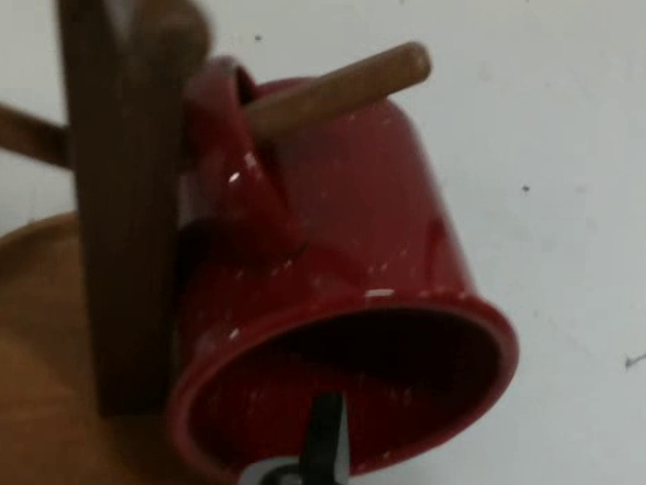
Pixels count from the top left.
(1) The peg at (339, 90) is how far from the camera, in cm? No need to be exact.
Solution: 18 cm
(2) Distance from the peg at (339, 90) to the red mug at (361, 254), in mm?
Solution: 40 mm
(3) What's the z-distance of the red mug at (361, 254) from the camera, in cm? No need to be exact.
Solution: 20 cm
